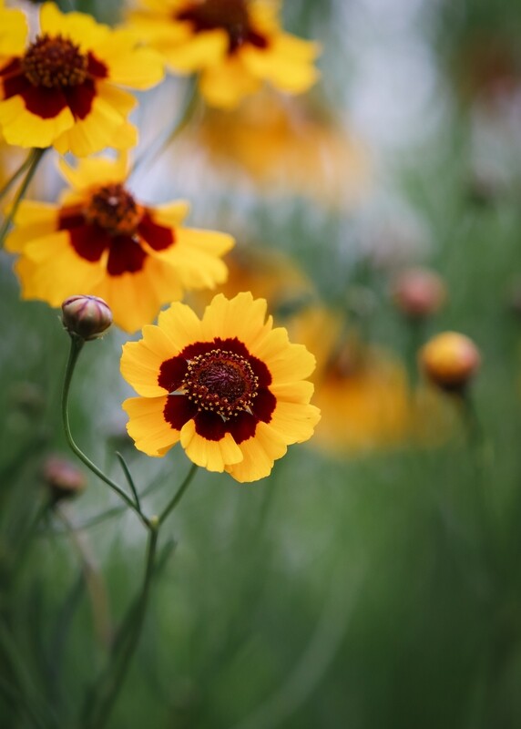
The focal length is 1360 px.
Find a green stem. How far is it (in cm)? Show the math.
Location: (71, 441)
Edges: (71, 335), (148, 527)
Span in the image = sqrt((148 - 71)^2 + (527 - 335)^2) = 207 px
Real span: about 2.8 cm
Depth = focal length * real span / span in the image = 1360 * 2.8 / 207 = 18.4 cm
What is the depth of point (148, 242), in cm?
21.4
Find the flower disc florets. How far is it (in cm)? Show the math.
Location: (220, 383)
Edges: (188, 371), (255, 395)
Span in the image = sqrt((255 - 188)^2 + (395 - 371)^2) = 71 px
Real span: about 1.0 cm
Depth = focal length * real span / span in the image = 1360 * 1.0 / 71 = 19.2 cm
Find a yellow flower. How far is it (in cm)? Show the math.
Location: (113, 247)
Edges: (15, 229), (226, 269)
Span in the image = sqrt((226 - 15)^2 + (269 - 229)^2) = 215 px
Real span: about 3.4 cm
Depth = focal length * real span / span in the image = 1360 * 3.4 / 215 = 21.5 cm
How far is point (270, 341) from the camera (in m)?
0.189
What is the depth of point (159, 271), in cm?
21.2
